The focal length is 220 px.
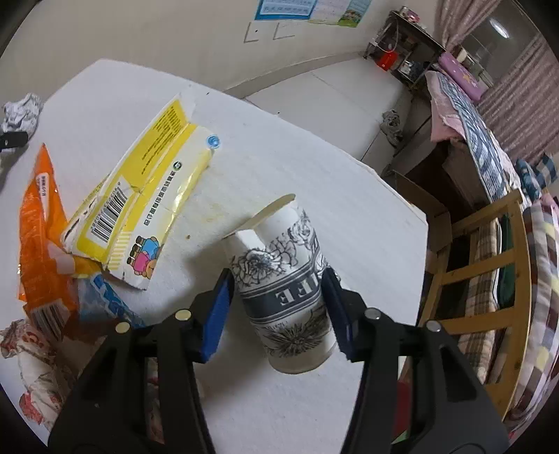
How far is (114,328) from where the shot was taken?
0.191 ft

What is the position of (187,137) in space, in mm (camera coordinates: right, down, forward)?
(-61, -55, 128)

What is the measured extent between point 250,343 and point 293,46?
1.158m

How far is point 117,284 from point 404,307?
0.230 m

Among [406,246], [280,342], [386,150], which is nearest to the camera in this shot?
[280,342]

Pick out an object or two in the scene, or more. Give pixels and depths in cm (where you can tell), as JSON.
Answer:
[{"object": "flattened yellow-and-white carton", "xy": [139, 184], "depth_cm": 10.2}, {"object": "crushed paper cup", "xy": [279, 279], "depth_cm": 9.4}, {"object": "red-patterned crumpled paper", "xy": [35, 366]}, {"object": "bed", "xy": [489, 139]}, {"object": "wooden chair", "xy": [489, 265]}, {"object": "blue-and-white wrapper", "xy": [104, 297], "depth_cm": 7.1}]

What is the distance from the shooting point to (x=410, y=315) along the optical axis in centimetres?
16.0

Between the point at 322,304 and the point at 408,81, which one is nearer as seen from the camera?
the point at 322,304

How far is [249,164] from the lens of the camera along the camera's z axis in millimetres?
169

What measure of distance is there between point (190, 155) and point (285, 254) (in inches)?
3.48

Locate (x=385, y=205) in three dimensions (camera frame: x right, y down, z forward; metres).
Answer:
(0.108, -0.015, 0.198)

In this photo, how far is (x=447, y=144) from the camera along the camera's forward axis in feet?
1.532

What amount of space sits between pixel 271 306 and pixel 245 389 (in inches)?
2.90

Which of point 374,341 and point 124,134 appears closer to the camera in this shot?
point 374,341

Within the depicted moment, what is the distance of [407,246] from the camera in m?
0.188

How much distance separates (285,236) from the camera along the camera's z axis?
3.92 inches

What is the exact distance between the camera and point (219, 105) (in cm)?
18.7

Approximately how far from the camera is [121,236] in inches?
3.67
